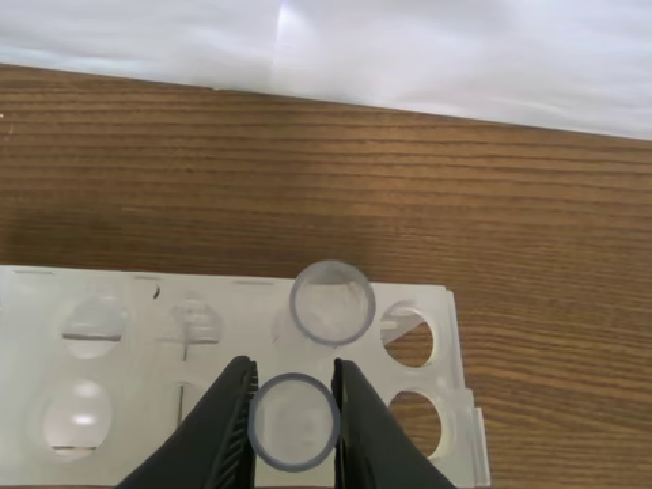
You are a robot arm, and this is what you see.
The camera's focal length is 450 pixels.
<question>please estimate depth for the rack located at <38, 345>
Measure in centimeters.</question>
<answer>10.9</answer>
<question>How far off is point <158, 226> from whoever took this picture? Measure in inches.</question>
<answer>8.8</answer>
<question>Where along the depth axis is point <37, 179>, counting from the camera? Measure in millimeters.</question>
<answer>224</answer>
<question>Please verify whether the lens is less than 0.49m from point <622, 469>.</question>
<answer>yes</answer>
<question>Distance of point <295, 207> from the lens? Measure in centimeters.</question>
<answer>24.3</answer>
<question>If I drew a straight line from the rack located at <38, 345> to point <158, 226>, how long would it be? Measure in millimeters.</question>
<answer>121</answer>
